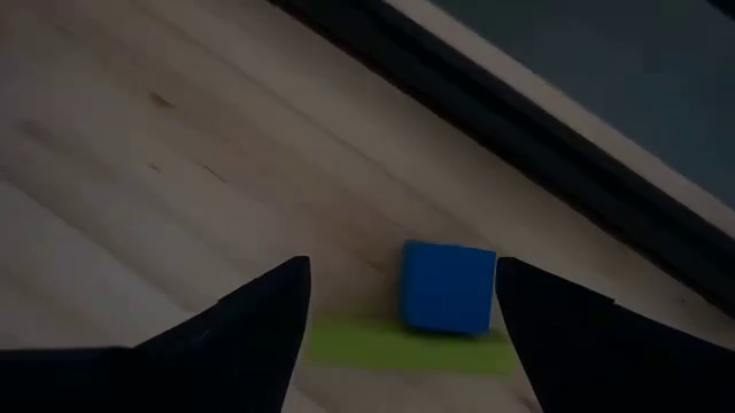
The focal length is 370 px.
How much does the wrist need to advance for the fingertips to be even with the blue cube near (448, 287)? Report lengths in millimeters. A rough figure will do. 16
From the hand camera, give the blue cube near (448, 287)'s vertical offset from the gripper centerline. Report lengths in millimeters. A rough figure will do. down by 15
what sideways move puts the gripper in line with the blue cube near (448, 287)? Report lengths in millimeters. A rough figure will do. right by 16
